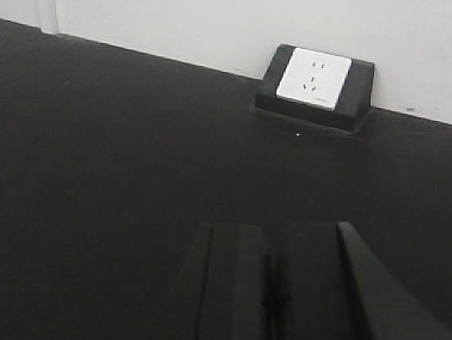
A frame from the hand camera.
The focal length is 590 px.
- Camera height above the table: 37.9 centimeters
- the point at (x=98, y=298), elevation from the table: 0.0 centimeters
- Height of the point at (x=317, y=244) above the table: 30.7 centimeters
